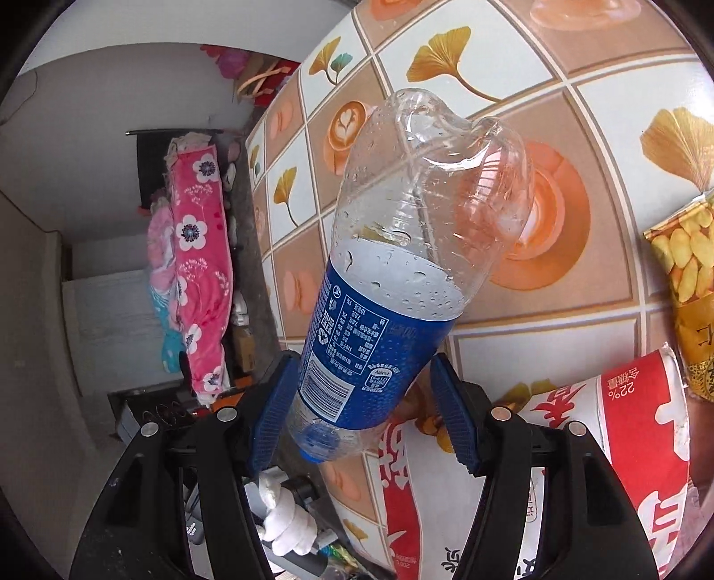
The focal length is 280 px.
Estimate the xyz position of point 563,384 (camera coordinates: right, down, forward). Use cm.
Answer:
(8.3, 3.8, 8.8)

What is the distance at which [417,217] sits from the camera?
0.081 m

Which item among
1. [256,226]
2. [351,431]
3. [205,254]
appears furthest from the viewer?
[205,254]

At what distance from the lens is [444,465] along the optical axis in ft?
0.439

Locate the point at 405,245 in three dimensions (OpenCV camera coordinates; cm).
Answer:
(1.2, -1.5, 8.4)

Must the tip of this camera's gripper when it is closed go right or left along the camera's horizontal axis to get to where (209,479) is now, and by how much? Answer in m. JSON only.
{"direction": "left", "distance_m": 0.040}

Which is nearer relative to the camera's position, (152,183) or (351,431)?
(351,431)

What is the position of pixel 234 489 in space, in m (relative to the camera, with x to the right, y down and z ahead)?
(-0.031, 0.047, 0.048)

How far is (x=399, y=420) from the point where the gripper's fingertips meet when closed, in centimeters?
5.7

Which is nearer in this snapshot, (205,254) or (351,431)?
(351,431)

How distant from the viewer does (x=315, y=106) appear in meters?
0.192

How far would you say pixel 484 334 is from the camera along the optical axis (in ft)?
0.382

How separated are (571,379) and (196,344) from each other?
1971 millimetres

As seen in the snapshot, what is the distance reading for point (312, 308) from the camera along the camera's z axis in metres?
0.226

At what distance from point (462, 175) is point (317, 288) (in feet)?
0.523

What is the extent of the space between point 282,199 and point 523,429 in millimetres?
262

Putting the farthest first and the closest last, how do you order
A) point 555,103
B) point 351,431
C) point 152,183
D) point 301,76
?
1. point 152,183
2. point 301,76
3. point 351,431
4. point 555,103

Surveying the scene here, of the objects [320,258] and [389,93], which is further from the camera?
[320,258]

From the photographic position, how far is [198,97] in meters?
1.198

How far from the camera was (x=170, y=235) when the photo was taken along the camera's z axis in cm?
163.1

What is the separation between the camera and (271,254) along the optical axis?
10.92 inches

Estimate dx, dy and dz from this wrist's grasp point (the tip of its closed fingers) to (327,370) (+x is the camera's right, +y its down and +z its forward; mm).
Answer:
(-17, -5, -18)

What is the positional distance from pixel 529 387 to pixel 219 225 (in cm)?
203.2

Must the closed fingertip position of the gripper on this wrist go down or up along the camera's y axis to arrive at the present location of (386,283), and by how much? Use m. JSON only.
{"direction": "up", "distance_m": 0.040}

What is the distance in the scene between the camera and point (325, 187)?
7.67 inches

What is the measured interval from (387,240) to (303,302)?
16.5 centimetres

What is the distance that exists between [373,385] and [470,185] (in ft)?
0.274
